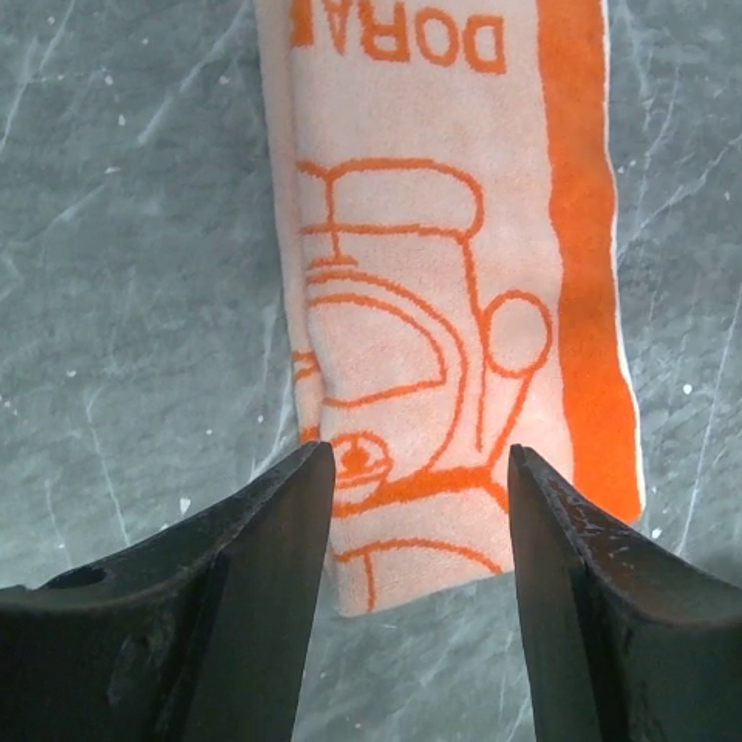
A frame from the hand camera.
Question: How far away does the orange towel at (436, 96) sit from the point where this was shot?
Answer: About 12.3 inches

